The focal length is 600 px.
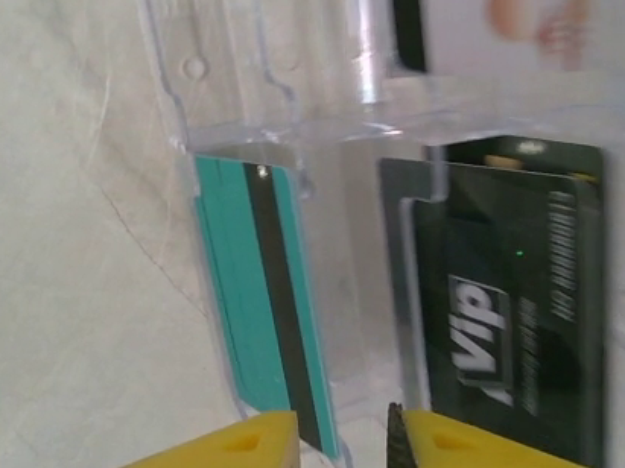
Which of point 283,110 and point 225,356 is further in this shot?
point 225,356

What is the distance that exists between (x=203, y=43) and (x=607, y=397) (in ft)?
0.456

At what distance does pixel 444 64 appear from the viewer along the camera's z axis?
0.124 metres

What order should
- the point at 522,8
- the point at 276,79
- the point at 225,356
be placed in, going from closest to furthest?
the point at 522,8 → the point at 276,79 → the point at 225,356

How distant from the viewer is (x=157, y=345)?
20.0 centimetres

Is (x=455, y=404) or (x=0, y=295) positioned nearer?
(x=455, y=404)

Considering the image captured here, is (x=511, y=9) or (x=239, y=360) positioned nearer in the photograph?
(x=511, y=9)

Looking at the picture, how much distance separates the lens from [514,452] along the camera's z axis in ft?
0.242

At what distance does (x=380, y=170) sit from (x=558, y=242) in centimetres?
4.6

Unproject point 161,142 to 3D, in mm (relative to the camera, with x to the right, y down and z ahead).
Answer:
(-45, -28, 180)

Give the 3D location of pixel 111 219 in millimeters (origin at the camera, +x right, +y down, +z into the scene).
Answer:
(-61, -5, 184)

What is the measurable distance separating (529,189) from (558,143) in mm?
11

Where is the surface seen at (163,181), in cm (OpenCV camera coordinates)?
(-4.5, -1.6, 18.4)

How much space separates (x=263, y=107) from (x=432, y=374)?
9.2 cm

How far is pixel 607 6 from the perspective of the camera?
197mm

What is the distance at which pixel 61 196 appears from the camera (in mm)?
179

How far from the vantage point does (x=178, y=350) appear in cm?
20.2

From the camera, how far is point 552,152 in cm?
11.0

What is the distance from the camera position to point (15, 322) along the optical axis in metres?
0.188

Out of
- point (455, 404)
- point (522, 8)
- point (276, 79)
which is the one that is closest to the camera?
point (522, 8)

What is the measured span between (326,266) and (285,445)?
0.125 meters

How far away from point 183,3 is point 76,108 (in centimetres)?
4.3

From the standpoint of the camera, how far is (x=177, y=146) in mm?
181
